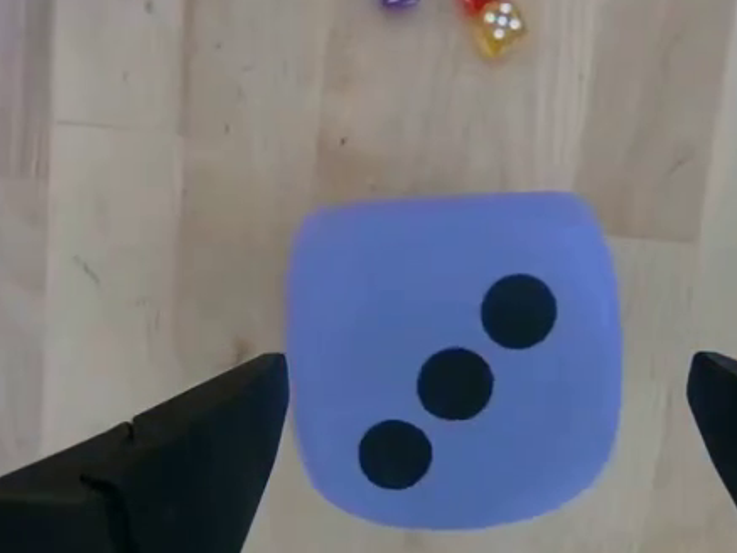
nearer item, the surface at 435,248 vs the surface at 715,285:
The surface at 435,248
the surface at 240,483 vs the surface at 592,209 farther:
The surface at 592,209
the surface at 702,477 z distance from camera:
197 mm
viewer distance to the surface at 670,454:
197 mm
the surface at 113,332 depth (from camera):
211 mm
